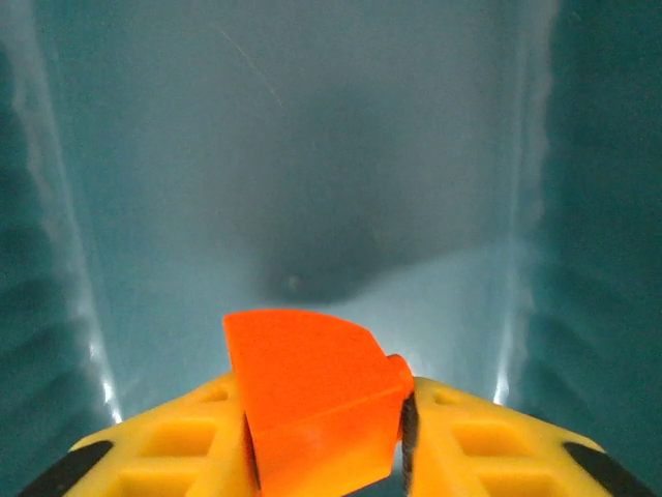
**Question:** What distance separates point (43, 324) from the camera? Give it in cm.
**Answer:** 11.2cm.

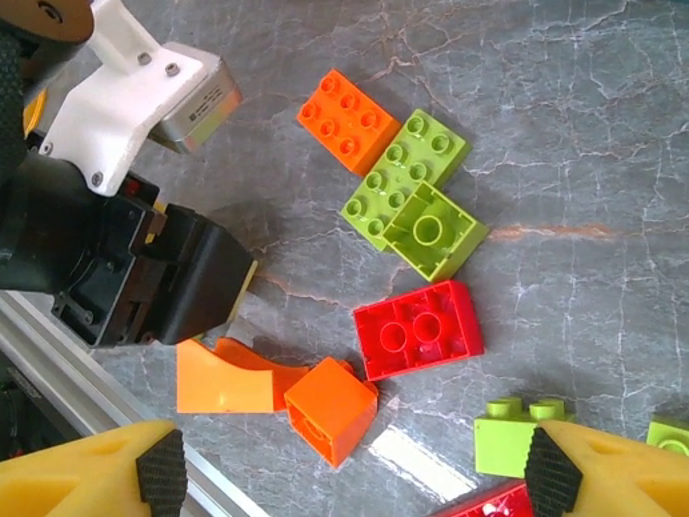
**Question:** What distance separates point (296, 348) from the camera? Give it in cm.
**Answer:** 27.4cm.

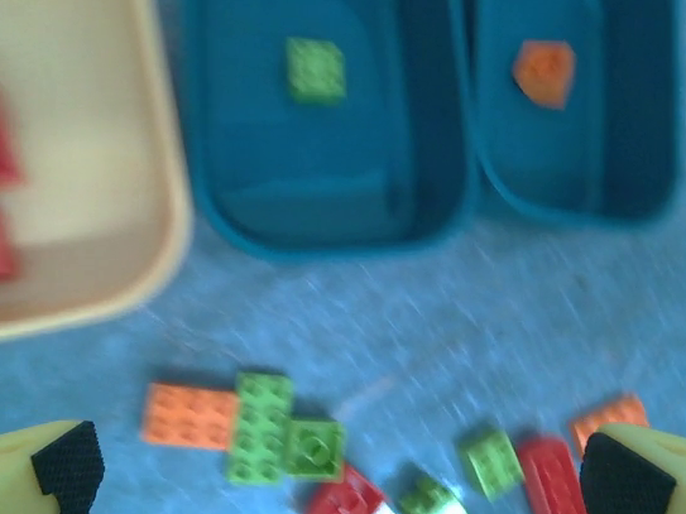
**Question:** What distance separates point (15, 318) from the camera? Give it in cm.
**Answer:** 22.1cm.

